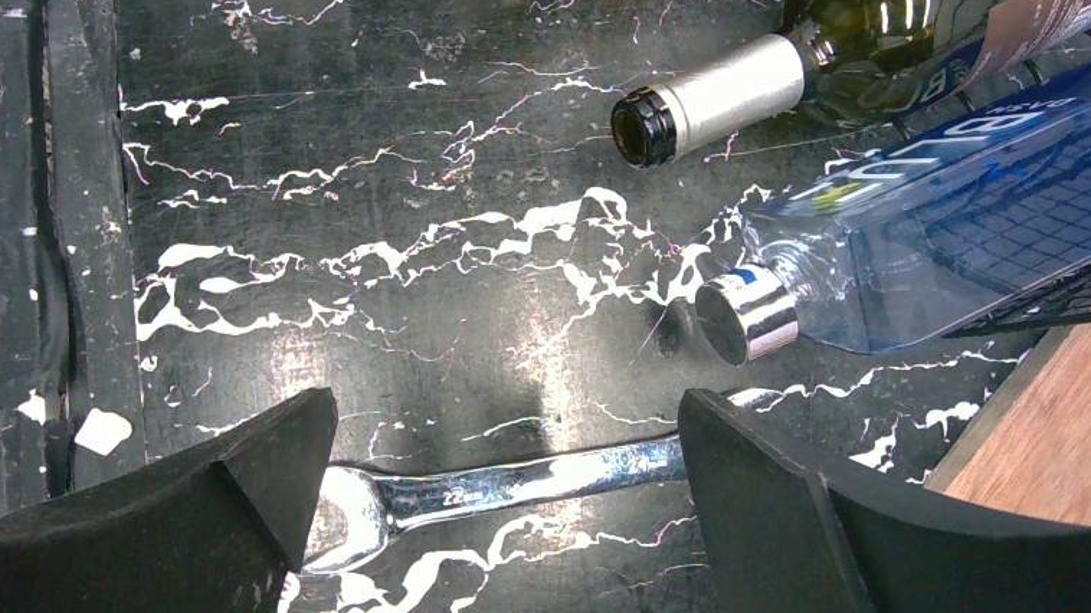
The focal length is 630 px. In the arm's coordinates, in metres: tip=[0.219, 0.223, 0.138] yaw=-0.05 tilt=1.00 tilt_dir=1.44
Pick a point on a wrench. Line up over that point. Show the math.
Wrench: pixel (387, 504)
Where the gripper would land: (472, 398)
Gap right in the picture ≈ -0.036 m
Gap up in the picture ≈ -0.043 m
Picture right, in the arm's axes = (cos(yaw), sin(yaw)) = (cos(-0.05), sin(-0.05)) = (0.999, -0.050)
Picture up, in the arm's axes = (-sin(yaw), cos(yaw)) = (0.050, 0.999)
Move = gap right × picture right + gap up × picture up = -0.036 × (0.999, -0.050) + (-0.043) × (0.050, 0.999) = (-0.038, -0.041) m
Target = tip + move = (0.219, 0.223) + (-0.038, -0.041) = (0.181, 0.182) m
Distance to move = √((-0.038)² + (-0.041)²) = 0.056 m
Lined up before moving (within 0.02 m)? 0.056 ≥ 0.02, so no
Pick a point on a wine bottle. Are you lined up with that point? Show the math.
Wine bottle: pixel (891, 36)
Where the gripper would land: (472, 398)
Gap right in the picture ≈ 0.150 m
Gap up in the picture ≈ 0.131 m
Picture right, in the arm's axes = (cos(yaw), sin(yaw)) = (cos(-0.05), sin(-0.05)) = (0.999, -0.050)
Picture up, in the arm's axes = (-sin(yaw), cos(yaw)) = (0.050, 0.999)
Move = gap right × picture right + gap up × picture up = 0.150 × (0.999, -0.050) + 0.131 × (0.050, 0.999) = (0.156, 0.123) m
Target = tip + move = (0.219, 0.223) + (0.156, 0.123) = (0.375, 0.346) m
Distance to move = √(0.156² + 0.123²) = 0.199 m
Lined up (within 0.02 m)? 0.199 ≥ 0.02, so no
